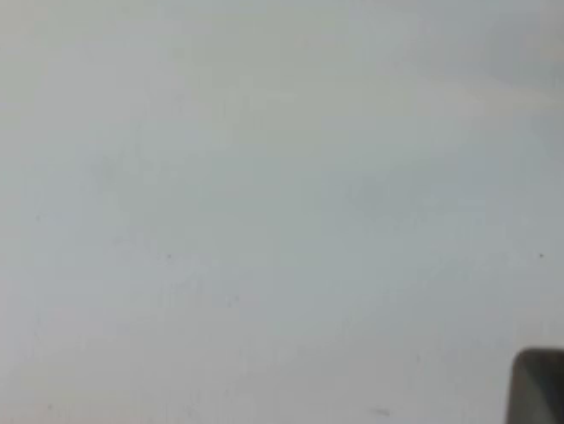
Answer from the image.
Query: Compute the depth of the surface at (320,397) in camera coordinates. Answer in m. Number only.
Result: 0.314
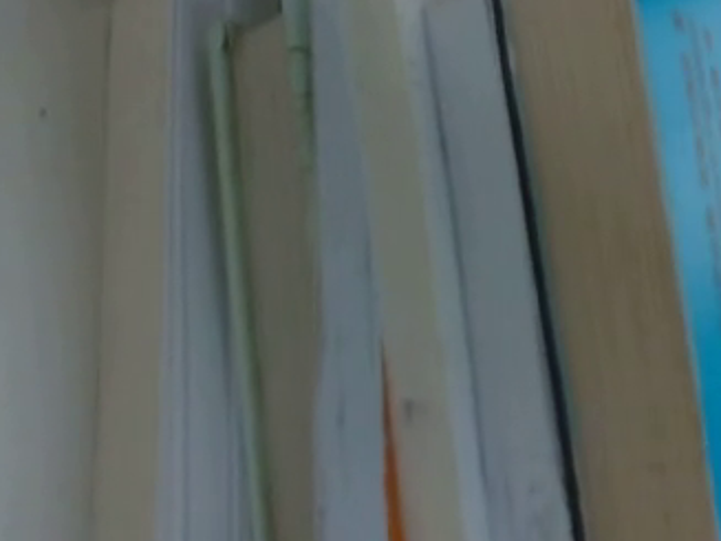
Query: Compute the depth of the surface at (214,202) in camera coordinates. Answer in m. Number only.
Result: 0.272
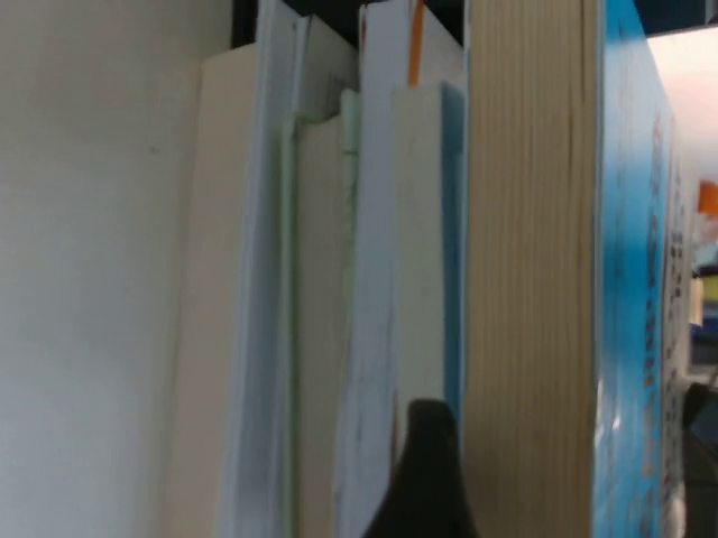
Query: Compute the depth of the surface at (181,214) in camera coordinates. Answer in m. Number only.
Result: 0.238
